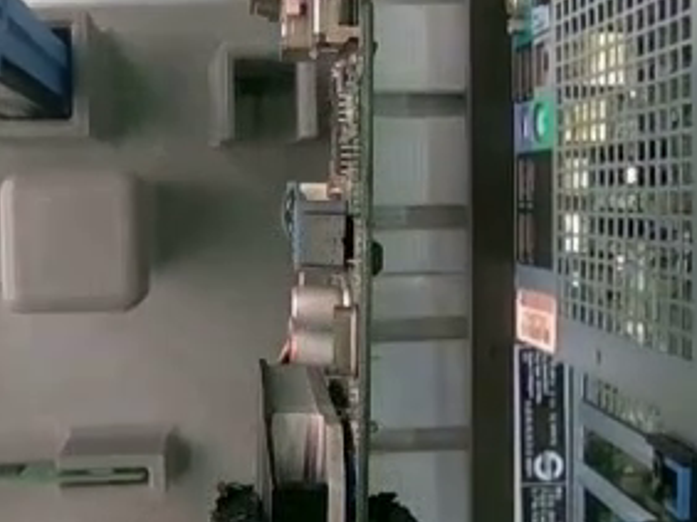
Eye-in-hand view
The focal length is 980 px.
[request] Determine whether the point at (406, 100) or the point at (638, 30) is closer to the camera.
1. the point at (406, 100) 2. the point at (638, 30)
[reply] 2. the point at (638, 30)
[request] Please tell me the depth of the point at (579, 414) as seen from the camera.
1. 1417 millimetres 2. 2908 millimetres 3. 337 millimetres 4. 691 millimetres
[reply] 3. 337 millimetres
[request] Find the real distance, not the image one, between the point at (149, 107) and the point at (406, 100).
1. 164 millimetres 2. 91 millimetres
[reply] 2. 91 millimetres
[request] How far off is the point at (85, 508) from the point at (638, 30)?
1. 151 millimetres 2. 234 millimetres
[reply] 2. 234 millimetres
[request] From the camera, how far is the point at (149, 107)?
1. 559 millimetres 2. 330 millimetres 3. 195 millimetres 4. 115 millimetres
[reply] 2. 330 millimetres
